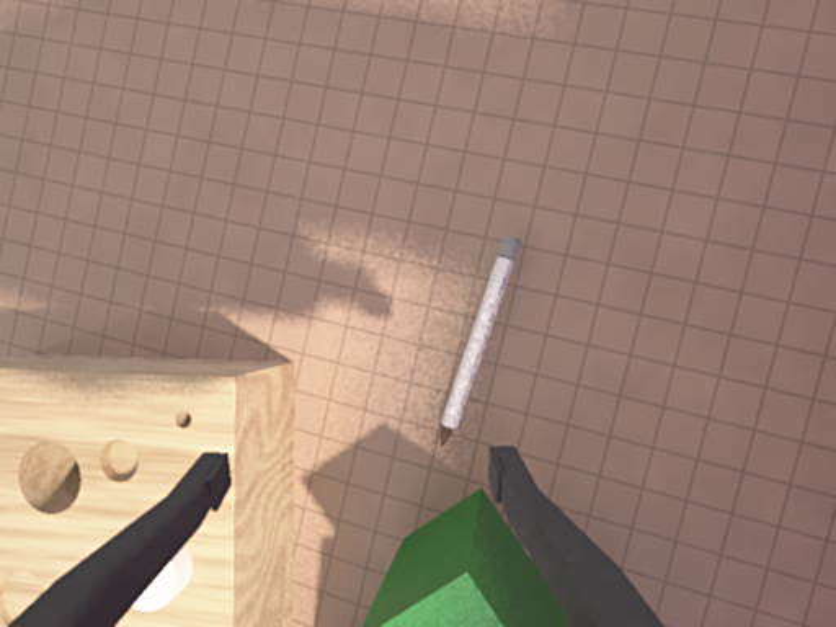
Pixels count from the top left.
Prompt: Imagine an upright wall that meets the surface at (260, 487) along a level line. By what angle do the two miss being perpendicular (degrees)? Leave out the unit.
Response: 90

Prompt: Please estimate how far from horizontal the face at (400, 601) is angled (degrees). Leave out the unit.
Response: 90

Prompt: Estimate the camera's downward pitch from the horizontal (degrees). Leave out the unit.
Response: 80

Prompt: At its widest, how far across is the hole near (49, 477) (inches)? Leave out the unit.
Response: 1.4

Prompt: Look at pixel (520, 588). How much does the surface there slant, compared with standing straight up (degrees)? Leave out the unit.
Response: 0

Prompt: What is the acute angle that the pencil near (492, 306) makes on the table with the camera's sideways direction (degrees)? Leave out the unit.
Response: 71

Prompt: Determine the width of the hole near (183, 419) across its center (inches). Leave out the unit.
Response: 0.3

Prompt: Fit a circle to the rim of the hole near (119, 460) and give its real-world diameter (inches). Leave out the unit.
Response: 0.8

